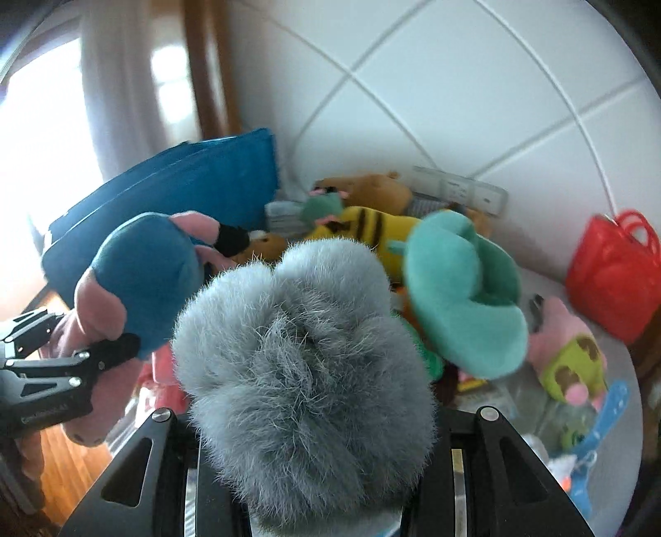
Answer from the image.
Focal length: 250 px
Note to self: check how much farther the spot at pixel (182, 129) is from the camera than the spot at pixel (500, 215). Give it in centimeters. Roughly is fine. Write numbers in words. twenty-two centimetres
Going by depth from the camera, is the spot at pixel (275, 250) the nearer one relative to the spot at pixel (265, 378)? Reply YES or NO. NO
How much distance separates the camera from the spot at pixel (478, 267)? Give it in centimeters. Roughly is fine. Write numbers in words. twenty-nine centimetres
